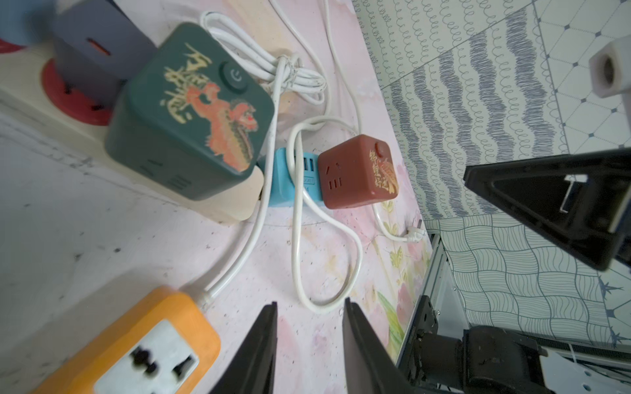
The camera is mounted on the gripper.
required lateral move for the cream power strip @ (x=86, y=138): Left.
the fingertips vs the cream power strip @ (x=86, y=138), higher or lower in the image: Lower.
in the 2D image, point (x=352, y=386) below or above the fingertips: Below.
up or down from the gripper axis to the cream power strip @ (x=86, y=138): Up.
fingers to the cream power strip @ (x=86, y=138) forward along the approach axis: 53 mm.
